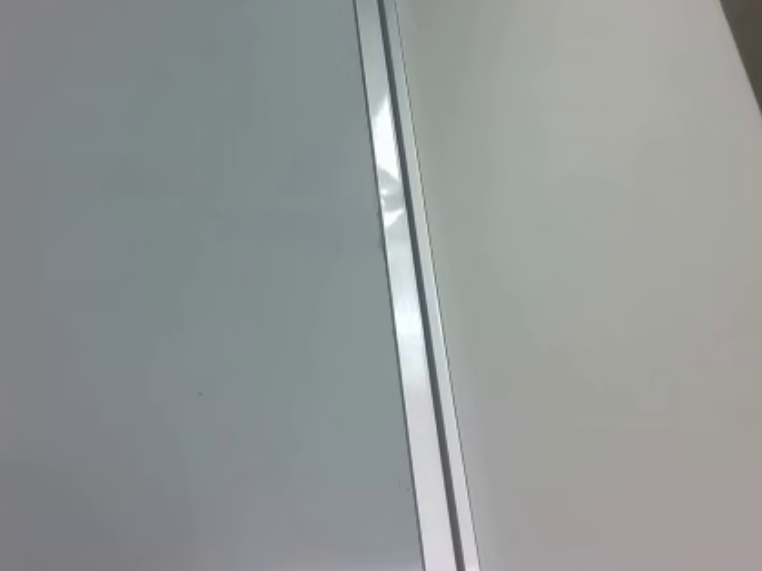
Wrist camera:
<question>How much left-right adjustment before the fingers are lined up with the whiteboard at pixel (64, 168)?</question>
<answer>Roughly 4.0 in left.</answer>
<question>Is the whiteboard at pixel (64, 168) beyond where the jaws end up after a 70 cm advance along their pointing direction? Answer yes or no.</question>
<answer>no</answer>
